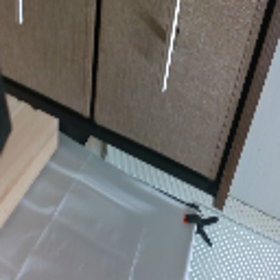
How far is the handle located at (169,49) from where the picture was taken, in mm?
The camera is 304 mm from the handle located at (169,49).
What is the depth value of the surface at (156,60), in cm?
Depth: 35.3 cm.
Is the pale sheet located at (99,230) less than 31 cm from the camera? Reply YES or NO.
NO
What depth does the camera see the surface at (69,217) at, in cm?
I'd say 76.0 cm.
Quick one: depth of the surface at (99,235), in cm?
Around 75.5 cm.
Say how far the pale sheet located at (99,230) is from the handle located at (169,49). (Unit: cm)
It comes to 55.2 cm.
